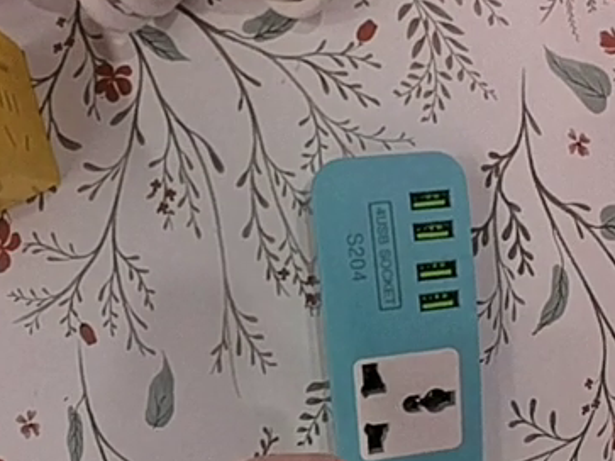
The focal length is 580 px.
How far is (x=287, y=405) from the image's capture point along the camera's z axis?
202 millimetres

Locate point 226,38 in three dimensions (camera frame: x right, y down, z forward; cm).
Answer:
(-2.9, -7.0, 20.3)

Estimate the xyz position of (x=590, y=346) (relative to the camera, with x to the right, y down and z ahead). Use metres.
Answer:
(0.114, 0.045, 0.210)

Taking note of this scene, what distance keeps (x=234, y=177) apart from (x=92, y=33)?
7.8cm

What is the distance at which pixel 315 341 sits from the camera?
203mm

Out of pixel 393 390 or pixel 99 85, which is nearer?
pixel 393 390

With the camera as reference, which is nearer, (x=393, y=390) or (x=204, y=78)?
(x=393, y=390)

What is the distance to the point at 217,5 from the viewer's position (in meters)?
0.20

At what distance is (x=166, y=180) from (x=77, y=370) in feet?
0.25

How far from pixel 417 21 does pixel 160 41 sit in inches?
3.77

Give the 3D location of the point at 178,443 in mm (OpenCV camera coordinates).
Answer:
(-47, 78, 199)

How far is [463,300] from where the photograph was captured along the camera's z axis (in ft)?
0.58

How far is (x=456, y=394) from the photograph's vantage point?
0.575 feet

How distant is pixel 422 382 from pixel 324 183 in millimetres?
69

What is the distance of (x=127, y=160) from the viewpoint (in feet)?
0.66

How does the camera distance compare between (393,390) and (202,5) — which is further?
(202,5)

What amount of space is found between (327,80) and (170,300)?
97mm

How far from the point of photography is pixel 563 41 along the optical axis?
21.2cm

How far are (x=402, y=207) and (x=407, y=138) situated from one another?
0.137 feet

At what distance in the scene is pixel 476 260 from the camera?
0.21m

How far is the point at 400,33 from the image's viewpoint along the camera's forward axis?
207 mm
